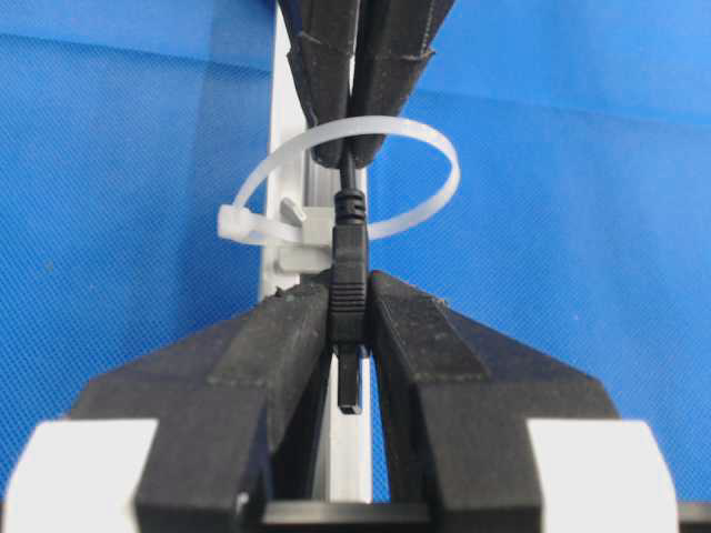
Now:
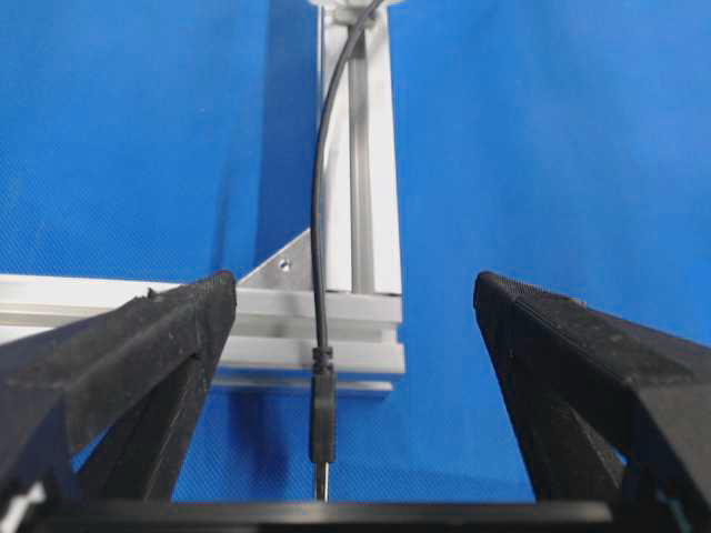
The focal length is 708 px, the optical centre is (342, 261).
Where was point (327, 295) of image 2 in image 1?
out of view
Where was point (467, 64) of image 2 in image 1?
[506, 282]
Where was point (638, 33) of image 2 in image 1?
out of view
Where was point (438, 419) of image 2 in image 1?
out of view
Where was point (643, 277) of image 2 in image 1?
out of view
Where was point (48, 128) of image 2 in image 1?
out of view
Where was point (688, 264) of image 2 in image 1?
out of view
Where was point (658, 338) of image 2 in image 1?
on the gripper
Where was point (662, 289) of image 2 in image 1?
out of view
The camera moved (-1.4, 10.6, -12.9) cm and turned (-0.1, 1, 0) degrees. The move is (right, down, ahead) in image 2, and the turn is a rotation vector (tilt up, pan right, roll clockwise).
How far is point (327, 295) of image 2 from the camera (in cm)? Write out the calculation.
In image 1: out of view, so can't triangulate
Estimated depth ≈ 25.3 cm
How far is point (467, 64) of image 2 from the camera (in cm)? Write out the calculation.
In image 1: (506, 282)
Lens distortion: small
Without the rotation = (506, 282) rotated by (0.1, -1, 0) degrees = (493, 281)
Parallax in y = 281 - 64 = 217 px
Pixels from centre = 281 - 261 = 20 px
Depth = (focal length · move down - pixels from centre · move ahead) / parallax = (708 · 10.6 - 20 · (-12.9)) / 217 = (7504.8 - (-258)) / 217 = 7762.8 / 217 = 35.8 cm
